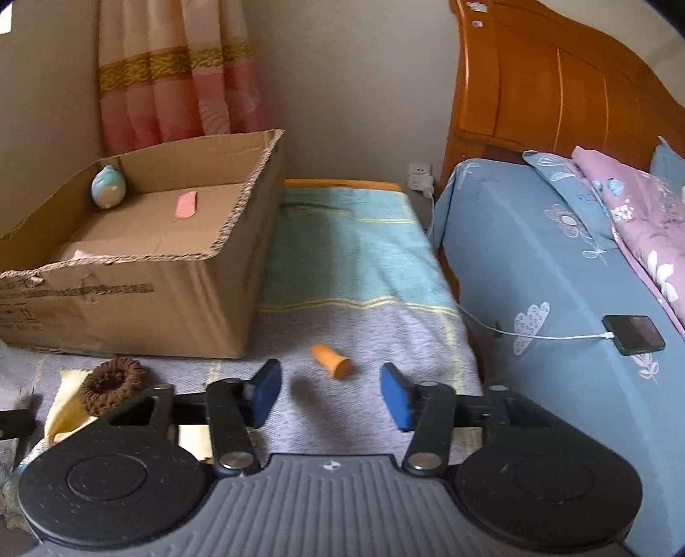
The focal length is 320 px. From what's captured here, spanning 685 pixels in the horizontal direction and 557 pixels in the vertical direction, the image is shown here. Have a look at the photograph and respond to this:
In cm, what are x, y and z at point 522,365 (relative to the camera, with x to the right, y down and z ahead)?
(37.1, 14.1, 53.7)

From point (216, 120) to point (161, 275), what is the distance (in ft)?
2.025

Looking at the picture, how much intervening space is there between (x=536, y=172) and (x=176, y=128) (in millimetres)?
1001

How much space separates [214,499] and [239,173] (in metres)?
0.358

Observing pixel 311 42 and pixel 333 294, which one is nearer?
pixel 333 294

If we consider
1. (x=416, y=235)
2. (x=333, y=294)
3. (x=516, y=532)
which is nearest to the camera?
(x=516, y=532)

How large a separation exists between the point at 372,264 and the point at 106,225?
0.956ft

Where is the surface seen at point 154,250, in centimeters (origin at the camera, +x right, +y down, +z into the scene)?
(-15.2, -3.7, 23.9)

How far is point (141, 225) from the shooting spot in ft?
0.920

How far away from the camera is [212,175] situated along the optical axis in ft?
1.120

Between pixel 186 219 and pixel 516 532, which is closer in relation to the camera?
pixel 516 532

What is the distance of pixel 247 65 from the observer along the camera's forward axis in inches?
24.94

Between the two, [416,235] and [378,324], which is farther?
[416,235]

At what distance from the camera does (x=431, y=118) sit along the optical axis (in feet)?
3.054

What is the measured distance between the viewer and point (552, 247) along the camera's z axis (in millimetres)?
511

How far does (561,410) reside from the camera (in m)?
0.407

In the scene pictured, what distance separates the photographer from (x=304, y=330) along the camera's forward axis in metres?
0.203

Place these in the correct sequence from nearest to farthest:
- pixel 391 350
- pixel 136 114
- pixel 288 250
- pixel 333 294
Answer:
pixel 391 350 → pixel 333 294 → pixel 288 250 → pixel 136 114

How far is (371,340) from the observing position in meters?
0.195

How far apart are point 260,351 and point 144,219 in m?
0.218

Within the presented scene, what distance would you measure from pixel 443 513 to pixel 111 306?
0.177m

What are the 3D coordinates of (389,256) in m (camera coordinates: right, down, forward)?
(0.047, -0.031, 0.262)

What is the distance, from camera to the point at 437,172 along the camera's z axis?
107.3 cm
